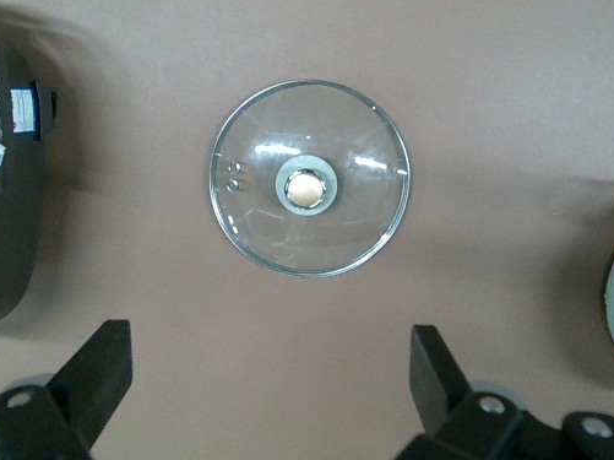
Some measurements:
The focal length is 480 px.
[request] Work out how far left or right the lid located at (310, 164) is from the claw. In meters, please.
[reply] About 0.020 m to the right.
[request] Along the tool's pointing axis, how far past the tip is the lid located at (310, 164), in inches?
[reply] The lid located at (310, 164): 14.8 in.
